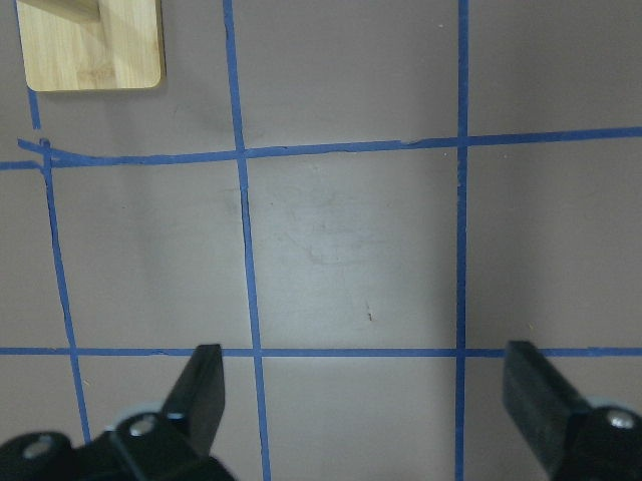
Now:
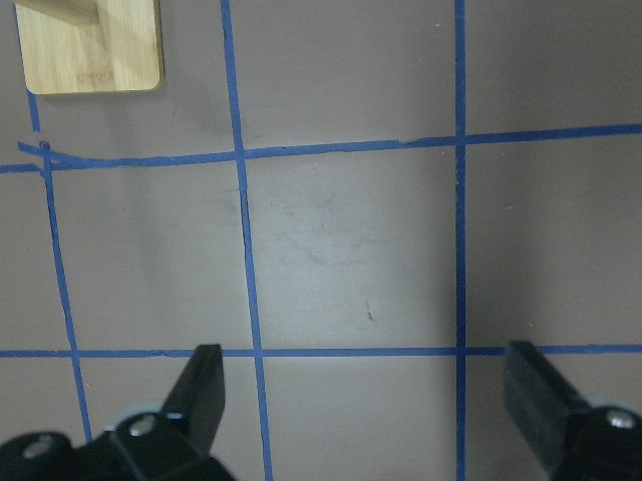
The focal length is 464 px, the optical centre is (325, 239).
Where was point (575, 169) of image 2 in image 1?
[577, 172]
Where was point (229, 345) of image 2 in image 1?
[228, 344]
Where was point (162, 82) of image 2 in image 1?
[162, 80]
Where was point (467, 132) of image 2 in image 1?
[470, 134]
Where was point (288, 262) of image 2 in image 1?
[288, 262]
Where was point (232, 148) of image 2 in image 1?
[233, 147]
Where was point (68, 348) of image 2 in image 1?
[67, 346]
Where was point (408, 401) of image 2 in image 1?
[408, 402]
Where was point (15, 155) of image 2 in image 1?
[15, 152]
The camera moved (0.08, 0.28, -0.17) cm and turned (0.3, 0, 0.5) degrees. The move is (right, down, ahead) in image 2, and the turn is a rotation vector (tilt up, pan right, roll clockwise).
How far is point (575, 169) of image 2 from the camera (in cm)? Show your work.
Match in image 1: (577, 172)
Lens distortion: small
Without the rotation = (577, 172) rotated by (-0.3, 0, -0.5) degrees = (576, 172)
Shift in y = 172 − 169 = 3 px, too small to triangulate
Depth by eye ≈ 48.1 cm
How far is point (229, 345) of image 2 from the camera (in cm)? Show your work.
Match in image 1: (228, 344)
Lens distortion: small
Without the rotation = (228, 344) rotated by (-0.3, 0, -0.5) degrees = (229, 347)
Shift in y = 347 − 345 = 2 px, too small to triangulate
Depth by eye ≈ 54.5 cm
